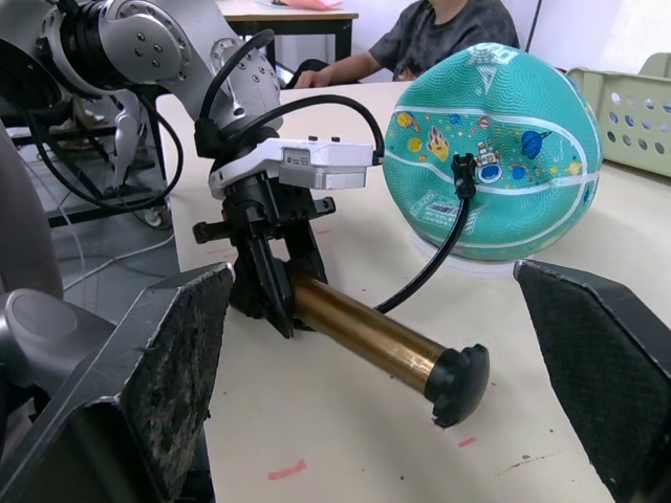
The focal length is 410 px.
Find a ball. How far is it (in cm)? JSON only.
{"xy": [493, 104], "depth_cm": 31.8}
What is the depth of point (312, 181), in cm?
23.5
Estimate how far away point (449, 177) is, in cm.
33.7
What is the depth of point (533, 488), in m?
0.211
